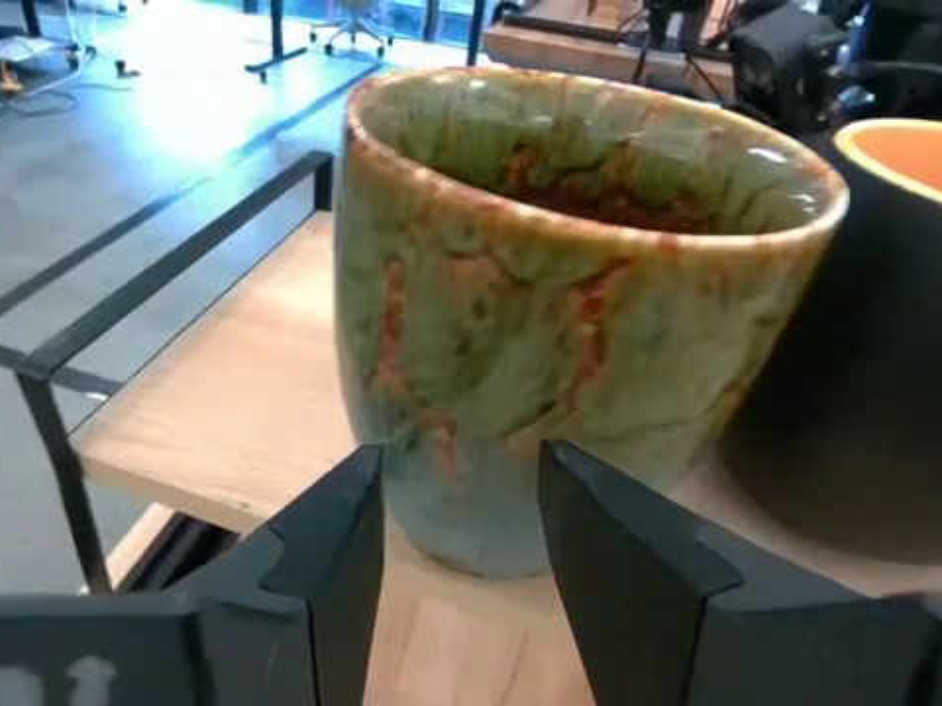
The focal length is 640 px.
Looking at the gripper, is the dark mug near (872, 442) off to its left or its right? Right.
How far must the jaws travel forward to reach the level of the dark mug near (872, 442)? 4.2 cm.
